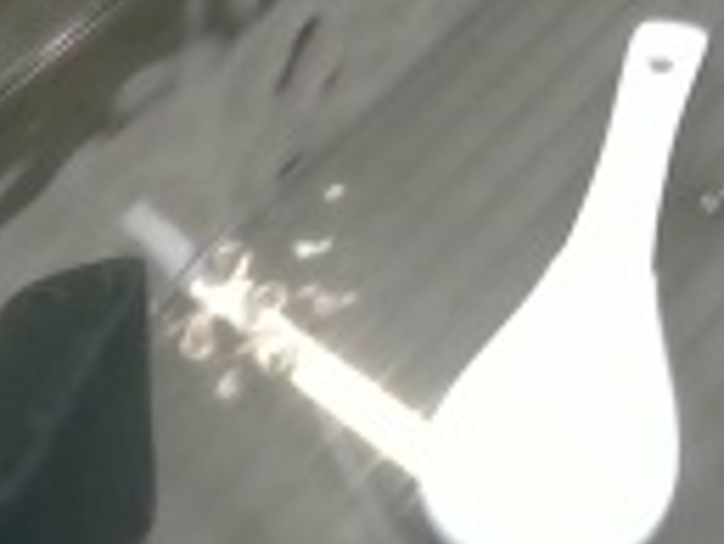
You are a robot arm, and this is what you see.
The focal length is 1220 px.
[request] Would you say pixel x=457, y=423 is behind pixel x=681, y=86, depth-wise, from the camera's view?
[A] No
[B] Yes
[reply] [A] No
[request] Would you say the white ceramic spoon at x=575, y=406 is behind pixel x=575, y=114, depth-wise, from the camera's view?
[A] No
[B] Yes
[reply] [A] No
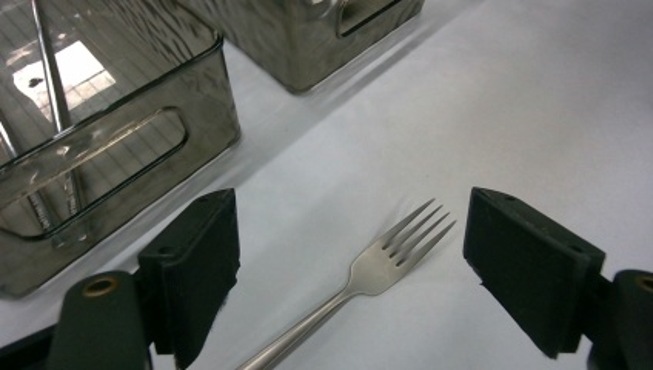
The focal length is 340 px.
[request] Would you say pixel x=589, y=181 is behind the fork at x=378, y=267, depth-wise, from the camera's view?
[A] Yes
[B] No
[reply] [A] Yes
